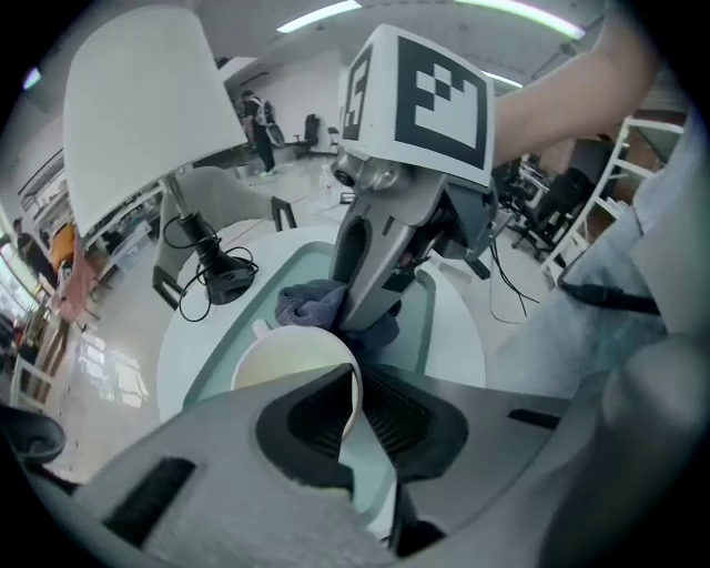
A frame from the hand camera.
Estimate depth: the surface at (220, 327).
7.9 inches

how far away is the surface at (384, 369) from the camera in this shot
3.8 inches

Tell me which of the surface at (332, 235) and the surface at (411, 246) is more distant from the lens.
the surface at (332, 235)

At what distance from the camera does the surface at (227, 243) appear?
55.7 inches

i need the depth for the surface at (262, 176)
106.9 inches

I need to know if the surface at (264, 280) is closer than 4.7 inches to the camera. (yes/no)
no

